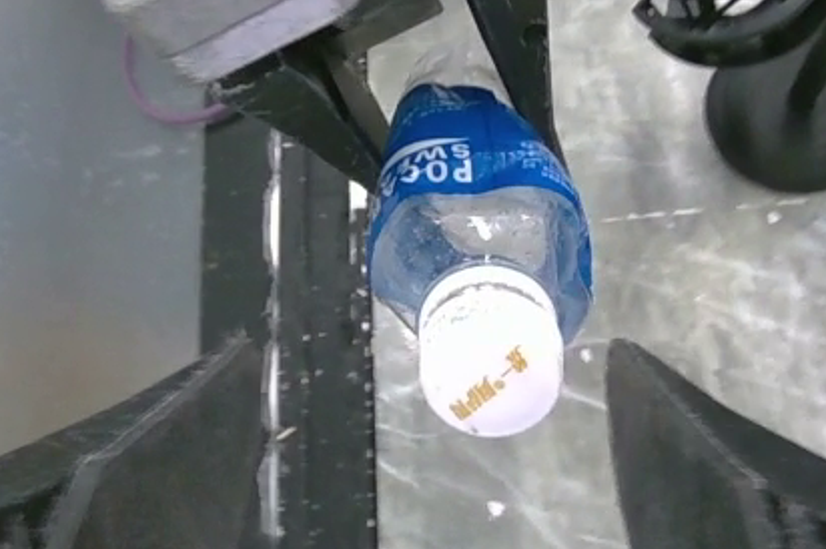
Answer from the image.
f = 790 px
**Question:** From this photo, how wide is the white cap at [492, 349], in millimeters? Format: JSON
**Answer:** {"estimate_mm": 29}

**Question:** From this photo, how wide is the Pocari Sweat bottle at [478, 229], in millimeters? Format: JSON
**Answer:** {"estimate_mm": 57}

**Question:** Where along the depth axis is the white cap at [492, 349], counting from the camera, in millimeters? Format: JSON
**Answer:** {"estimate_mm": 156}

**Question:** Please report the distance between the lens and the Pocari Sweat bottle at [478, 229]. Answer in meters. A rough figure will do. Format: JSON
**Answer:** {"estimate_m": 0.18}

